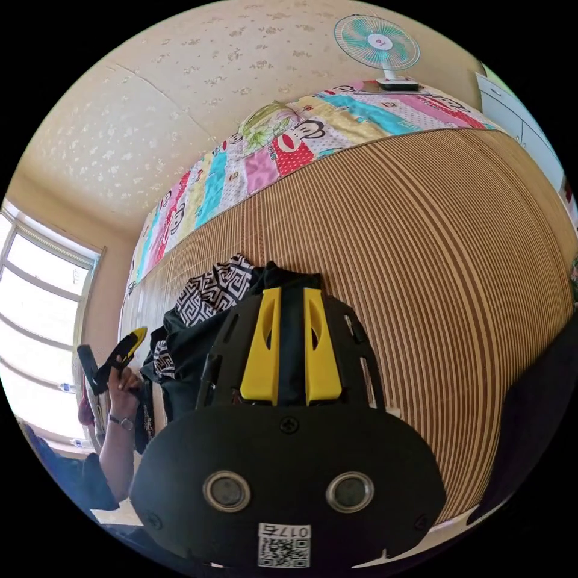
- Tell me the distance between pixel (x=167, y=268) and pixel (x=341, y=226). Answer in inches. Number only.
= 21.8
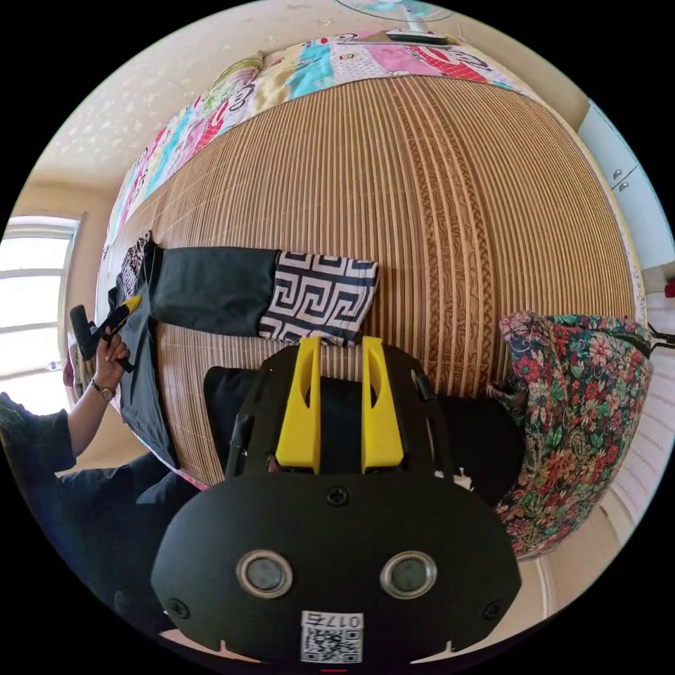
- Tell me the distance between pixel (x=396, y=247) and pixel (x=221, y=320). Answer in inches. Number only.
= 8.1
